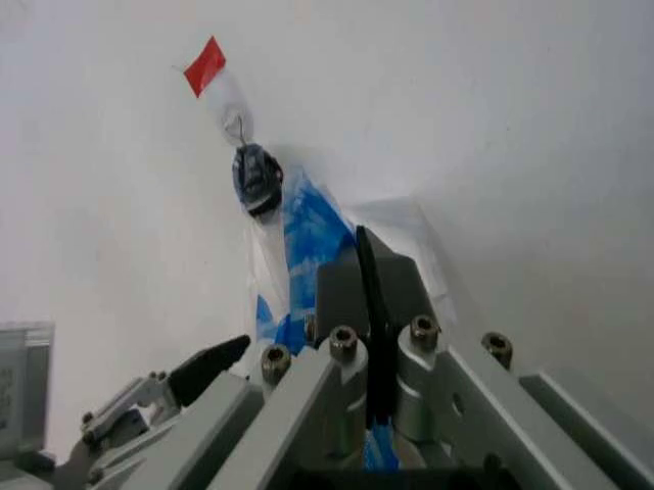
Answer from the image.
### Tell me if the spot at pixel (x=181, y=108) is beyond 15 cm from the camera.
Yes

### Which one's nearer, the spot at pixel (x=67, y=153) or the spot at pixel (x=448, y=231)?
The nearer one is the spot at pixel (x=448, y=231).

### Measure the spot at pixel (x=117, y=159) to the spot at pixel (x=551, y=119), straight line.
Close to 49 cm.

